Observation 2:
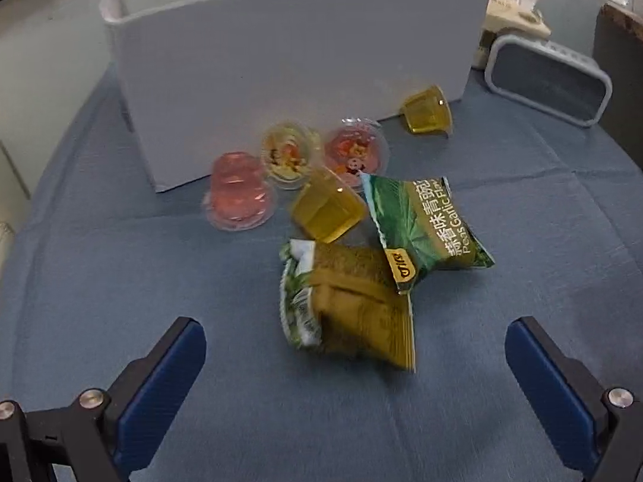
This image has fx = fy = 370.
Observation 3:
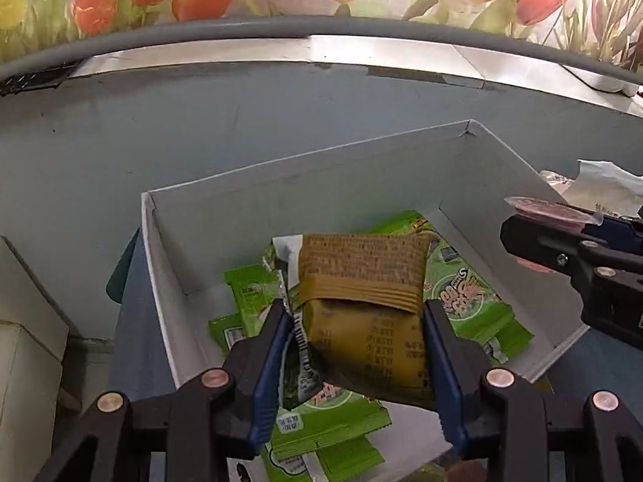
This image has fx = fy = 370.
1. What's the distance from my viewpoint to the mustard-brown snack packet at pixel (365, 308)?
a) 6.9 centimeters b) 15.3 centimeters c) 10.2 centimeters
c) 10.2 centimeters
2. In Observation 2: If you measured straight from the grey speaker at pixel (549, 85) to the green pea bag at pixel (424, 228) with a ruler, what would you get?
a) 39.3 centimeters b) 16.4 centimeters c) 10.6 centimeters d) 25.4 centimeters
d) 25.4 centimeters
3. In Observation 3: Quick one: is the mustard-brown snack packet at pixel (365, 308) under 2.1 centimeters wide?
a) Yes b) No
b) No
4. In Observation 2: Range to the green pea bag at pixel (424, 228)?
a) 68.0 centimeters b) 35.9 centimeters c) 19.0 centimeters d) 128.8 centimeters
c) 19.0 centimeters
